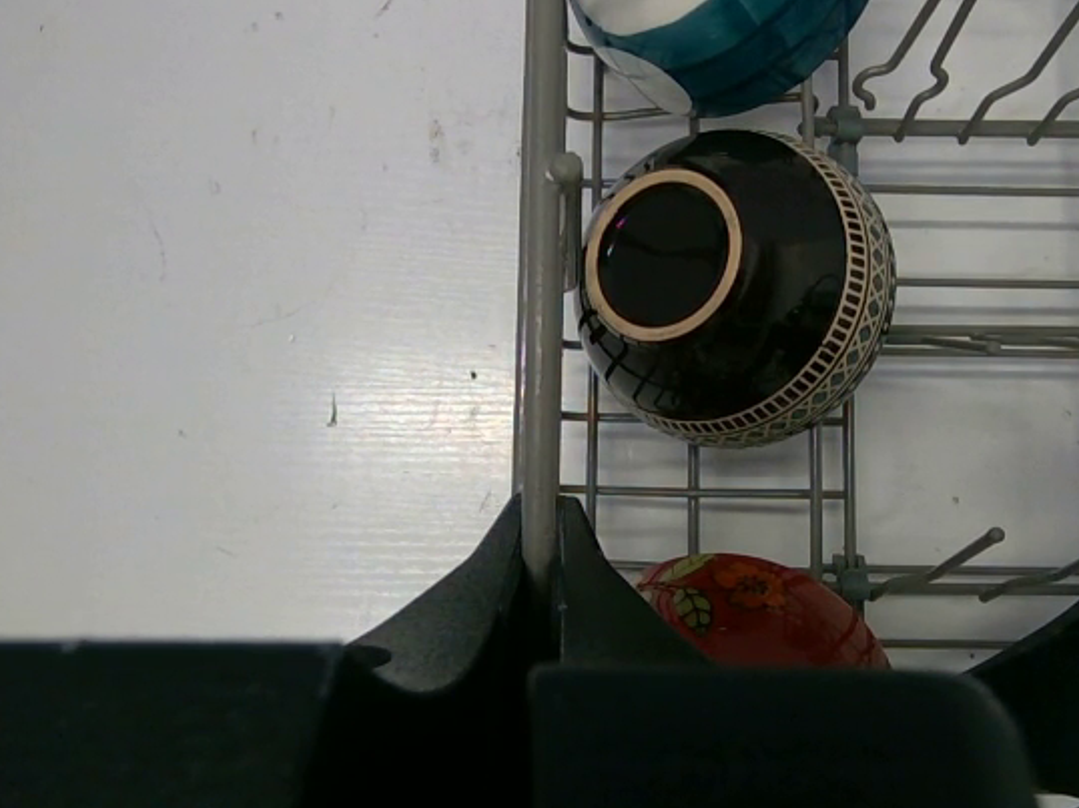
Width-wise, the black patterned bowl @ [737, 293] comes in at 9.6 cm.
